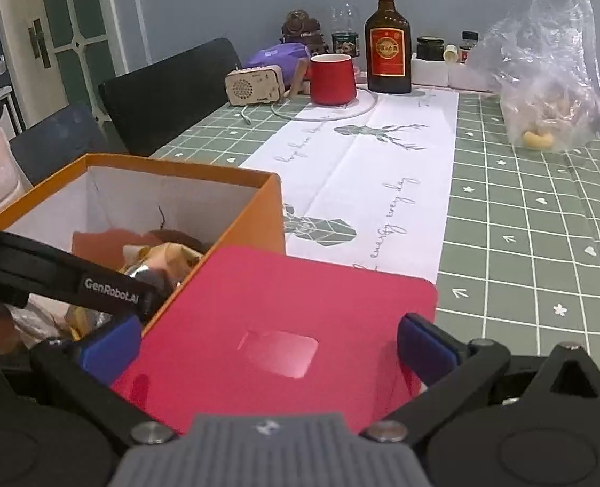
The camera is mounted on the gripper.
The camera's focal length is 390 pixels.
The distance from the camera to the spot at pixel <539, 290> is 0.324 meters.
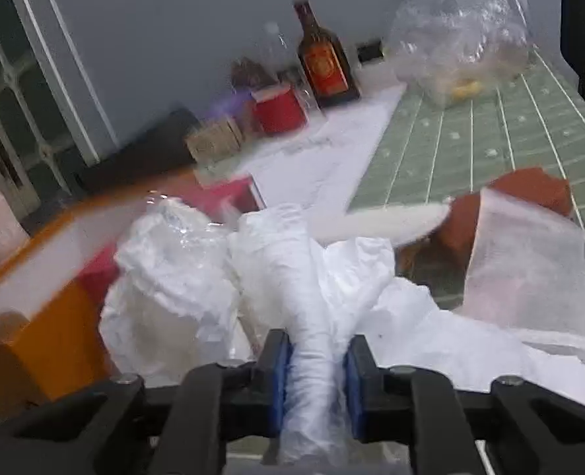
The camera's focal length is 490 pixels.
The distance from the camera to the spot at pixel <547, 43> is 1.001 meters.
